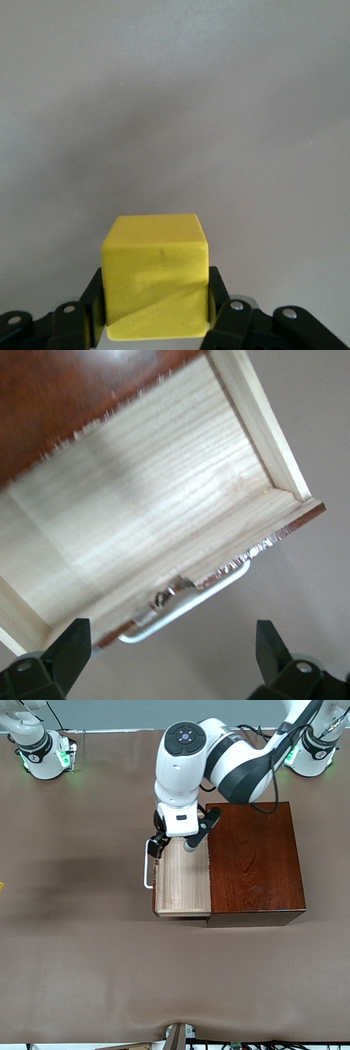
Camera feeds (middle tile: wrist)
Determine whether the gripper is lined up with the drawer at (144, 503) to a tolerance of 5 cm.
no

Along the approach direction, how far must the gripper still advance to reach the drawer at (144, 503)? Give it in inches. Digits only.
5.7

